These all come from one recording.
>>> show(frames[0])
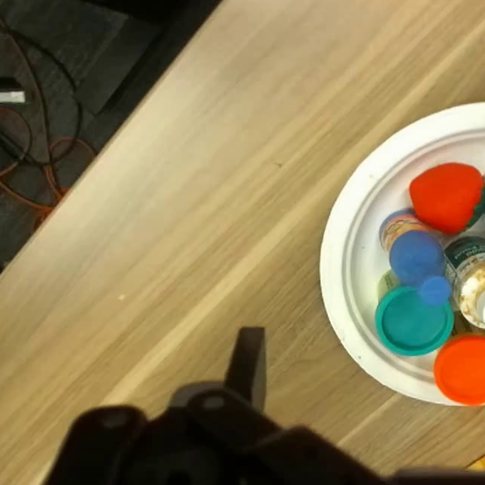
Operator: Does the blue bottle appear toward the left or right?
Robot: right
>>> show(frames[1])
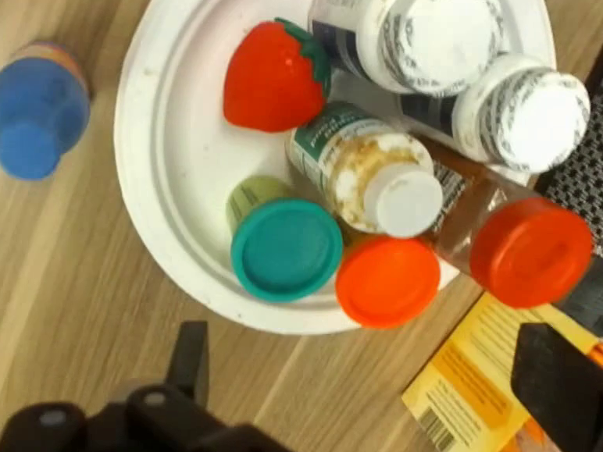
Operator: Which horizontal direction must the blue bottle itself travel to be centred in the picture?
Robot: right
